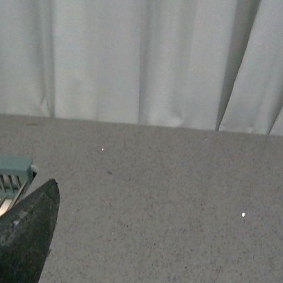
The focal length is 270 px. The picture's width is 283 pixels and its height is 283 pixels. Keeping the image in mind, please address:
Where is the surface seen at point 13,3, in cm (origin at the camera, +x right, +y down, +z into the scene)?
(-25.4, -27.3, 53.9)

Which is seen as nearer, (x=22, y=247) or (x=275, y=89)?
(x=22, y=247)

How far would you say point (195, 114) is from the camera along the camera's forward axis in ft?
2.126

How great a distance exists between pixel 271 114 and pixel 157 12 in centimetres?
35.5

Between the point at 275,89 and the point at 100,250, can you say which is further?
the point at 275,89

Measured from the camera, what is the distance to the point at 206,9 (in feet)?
1.666

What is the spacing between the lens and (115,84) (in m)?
0.617

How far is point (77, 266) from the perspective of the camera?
366 mm

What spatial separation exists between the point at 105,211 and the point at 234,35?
0.425m

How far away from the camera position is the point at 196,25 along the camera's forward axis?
0.527m

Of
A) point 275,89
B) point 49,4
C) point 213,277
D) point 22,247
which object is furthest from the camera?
point 275,89

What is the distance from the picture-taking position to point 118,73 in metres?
0.600

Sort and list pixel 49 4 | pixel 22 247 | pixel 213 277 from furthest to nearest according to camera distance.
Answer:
pixel 49 4, pixel 213 277, pixel 22 247

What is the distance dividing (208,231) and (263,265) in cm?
8.7

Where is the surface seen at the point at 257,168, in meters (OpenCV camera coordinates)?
(0.238, 0.056, 0.557)

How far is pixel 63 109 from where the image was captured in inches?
26.46

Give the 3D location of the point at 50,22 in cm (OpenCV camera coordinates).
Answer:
(-18.7, -24.5, 55.9)

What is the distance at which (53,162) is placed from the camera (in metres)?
0.543

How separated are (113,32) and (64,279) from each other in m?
0.446

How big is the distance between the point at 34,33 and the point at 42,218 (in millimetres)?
590

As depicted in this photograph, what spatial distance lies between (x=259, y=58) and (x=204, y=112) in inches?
6.46

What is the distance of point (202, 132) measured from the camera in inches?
25.98

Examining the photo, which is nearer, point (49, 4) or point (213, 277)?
point (213, 277)
